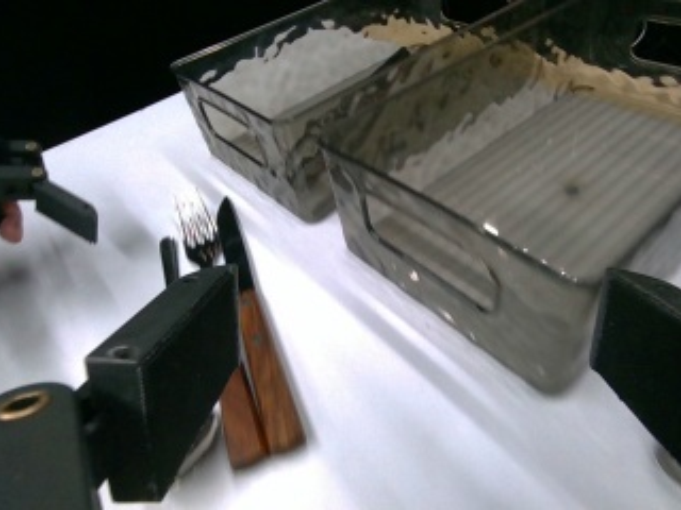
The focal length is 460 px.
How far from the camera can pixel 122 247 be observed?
0.333m

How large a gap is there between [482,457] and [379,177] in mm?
125

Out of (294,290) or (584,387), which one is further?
(294,290)

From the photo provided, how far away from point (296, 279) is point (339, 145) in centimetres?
8.3

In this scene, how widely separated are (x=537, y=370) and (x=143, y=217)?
29.3 centimetres

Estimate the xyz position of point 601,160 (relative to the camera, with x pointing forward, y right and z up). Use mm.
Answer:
(299, 175, 64)

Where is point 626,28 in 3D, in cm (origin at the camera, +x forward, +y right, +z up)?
(32.0, 20.8, 16.5)

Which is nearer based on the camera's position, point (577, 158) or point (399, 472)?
point (399, 472)

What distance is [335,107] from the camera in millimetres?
270

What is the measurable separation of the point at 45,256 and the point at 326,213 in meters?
0.207

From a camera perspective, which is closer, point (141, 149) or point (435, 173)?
point (435, 173)

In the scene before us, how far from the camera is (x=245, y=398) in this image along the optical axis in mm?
216

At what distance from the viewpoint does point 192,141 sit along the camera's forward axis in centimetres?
42.5

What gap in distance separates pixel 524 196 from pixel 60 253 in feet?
1.062

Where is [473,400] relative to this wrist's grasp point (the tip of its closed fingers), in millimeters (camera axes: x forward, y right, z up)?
(90, 43, -58)

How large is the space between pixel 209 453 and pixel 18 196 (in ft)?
0.620

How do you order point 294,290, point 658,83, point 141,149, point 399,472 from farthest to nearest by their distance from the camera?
point 141,149
point 658,83
point 294,290
point 399,472

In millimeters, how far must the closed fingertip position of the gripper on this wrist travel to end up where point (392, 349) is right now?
124

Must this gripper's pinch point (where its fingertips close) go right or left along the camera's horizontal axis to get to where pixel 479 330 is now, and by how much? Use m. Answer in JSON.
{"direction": "right", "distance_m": 0.048}

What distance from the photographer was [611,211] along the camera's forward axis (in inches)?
10.43

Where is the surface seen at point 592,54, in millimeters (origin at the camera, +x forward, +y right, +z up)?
(346, 196, 157)

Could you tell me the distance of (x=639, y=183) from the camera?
0.277 m

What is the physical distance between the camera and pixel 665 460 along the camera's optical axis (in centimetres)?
16.5

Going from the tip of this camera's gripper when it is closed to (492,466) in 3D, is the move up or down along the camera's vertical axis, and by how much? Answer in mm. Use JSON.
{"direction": "down", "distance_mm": 78}

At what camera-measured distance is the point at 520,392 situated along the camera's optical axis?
200 millimetres

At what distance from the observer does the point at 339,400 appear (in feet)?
0.707

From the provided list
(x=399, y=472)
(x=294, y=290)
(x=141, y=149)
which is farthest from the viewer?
(x=141, y=149)
